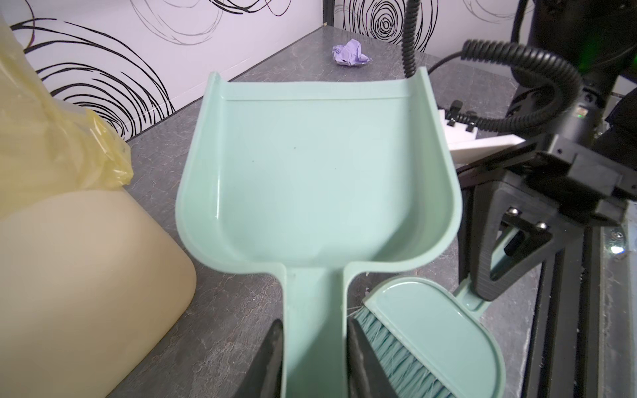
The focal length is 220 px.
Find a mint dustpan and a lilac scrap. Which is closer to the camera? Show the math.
Mint dustpan: pixel (319, 194), depth ≈ 13.8 cm
Lilac scrap: pixel (348, 55), depth ≈ 59.4 cm
Depths: 13.8 < 59.4
Answer: mint dustpan
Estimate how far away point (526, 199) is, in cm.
15.6
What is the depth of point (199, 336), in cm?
26.4
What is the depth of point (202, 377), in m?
0.24
